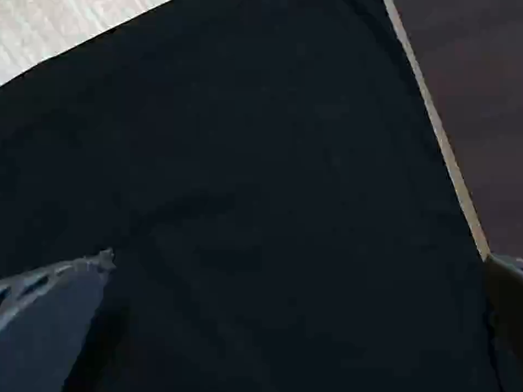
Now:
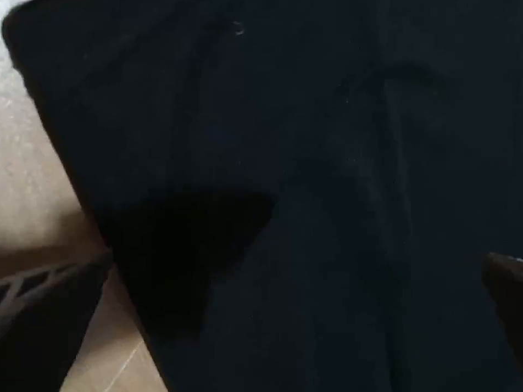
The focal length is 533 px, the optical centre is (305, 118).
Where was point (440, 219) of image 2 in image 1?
[279, 324]
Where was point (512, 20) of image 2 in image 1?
[295, 109]
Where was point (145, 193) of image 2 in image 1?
out of view
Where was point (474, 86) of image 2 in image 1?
[270, 186]
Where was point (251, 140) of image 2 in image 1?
hidden
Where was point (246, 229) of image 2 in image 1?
out of view
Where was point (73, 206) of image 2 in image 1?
out of view
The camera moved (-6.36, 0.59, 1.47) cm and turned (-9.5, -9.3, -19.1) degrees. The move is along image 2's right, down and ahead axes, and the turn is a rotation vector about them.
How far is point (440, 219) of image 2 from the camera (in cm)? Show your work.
Same point in image 1: (279, 324)
Lens distortion: small
Corrected for the turn = (279, 324) rotated by (9.5, 9.3, 19.1) degrees = (315, 224)
Shift in x = 315 - 440 = -125 px
Pixels from centre = 315 - 305 = 10 px
Depth = (focal length × move right - pixels from centre × move ahead) / shift = (533 × (-6.36) - 10 × 1.47) / (-125) = (-3389.88 - 14.7) / (-125) = -3404.58 / (-125) = 27.2 cm
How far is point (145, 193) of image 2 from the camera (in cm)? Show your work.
Same point in image 1: out of view, so can't triangulate
Estimated depth ≈ 13.5 cm
